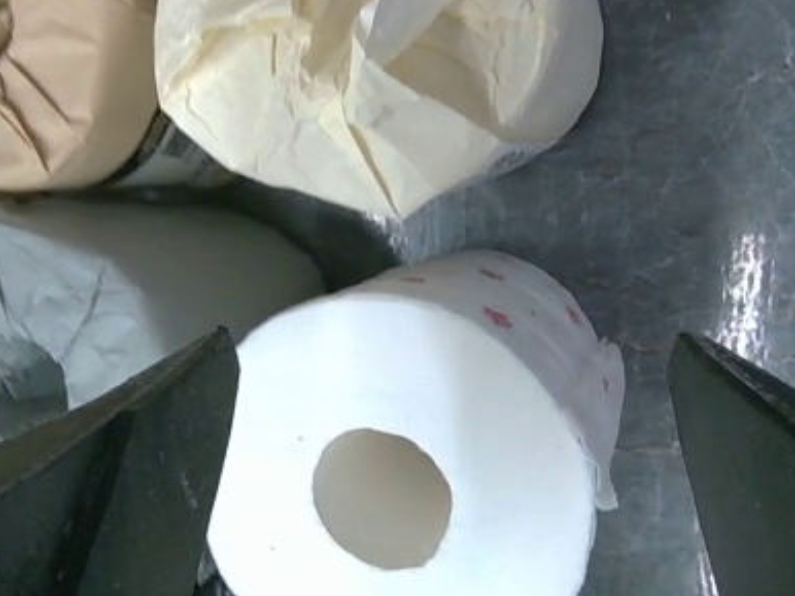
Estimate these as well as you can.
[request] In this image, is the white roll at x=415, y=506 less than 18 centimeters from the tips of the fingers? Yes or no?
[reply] yes
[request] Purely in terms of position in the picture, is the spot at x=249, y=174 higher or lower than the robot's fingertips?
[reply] higher
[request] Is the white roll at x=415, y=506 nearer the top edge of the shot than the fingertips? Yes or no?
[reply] no
